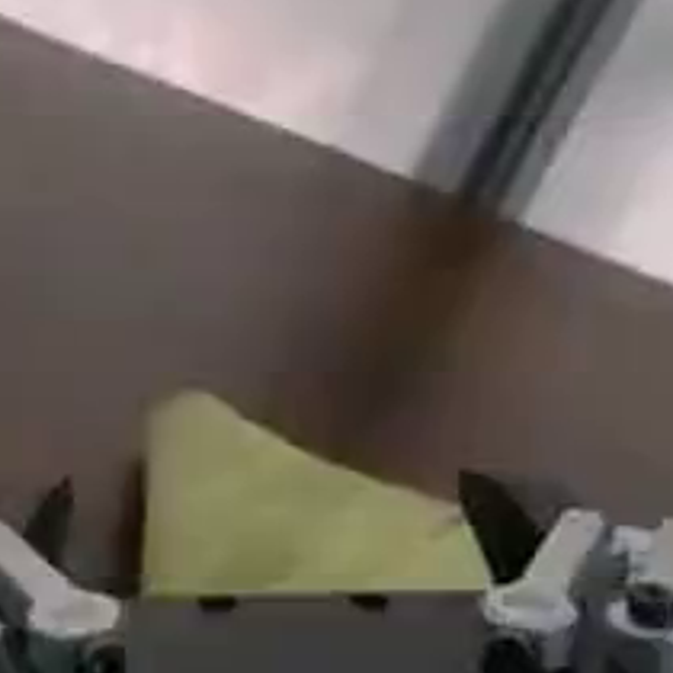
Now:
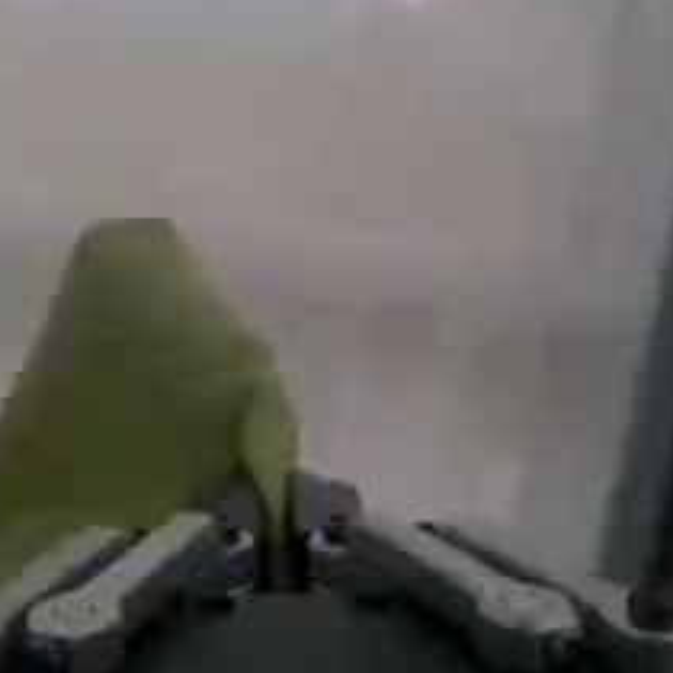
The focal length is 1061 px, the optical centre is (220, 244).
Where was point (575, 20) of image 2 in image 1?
out of view
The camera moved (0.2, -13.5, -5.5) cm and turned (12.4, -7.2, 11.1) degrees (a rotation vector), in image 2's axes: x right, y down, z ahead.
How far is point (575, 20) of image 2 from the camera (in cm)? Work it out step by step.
Match in image 1: out of view, so can't triangulate
Estimated depth ≈ 73.8 cm
